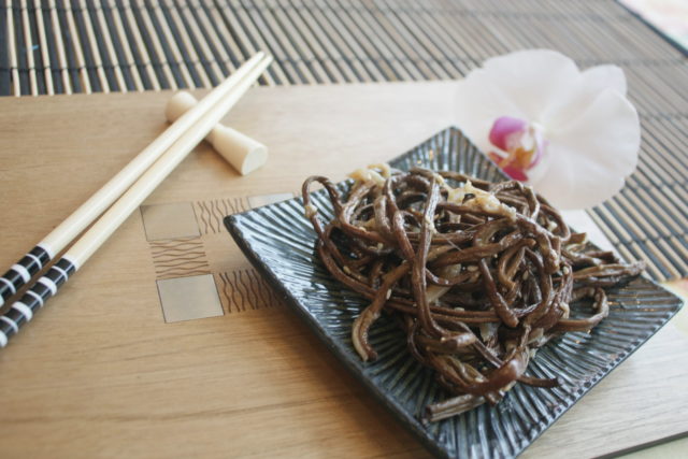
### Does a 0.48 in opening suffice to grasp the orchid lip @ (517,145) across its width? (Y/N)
N

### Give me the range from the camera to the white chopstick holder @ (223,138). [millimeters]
392 mm

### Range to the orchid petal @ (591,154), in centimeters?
42.3 cm

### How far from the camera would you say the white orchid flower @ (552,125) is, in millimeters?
436 mm

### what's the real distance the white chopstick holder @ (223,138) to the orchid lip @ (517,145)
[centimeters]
12.5 cm

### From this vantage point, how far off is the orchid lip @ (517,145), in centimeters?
42.4 cm

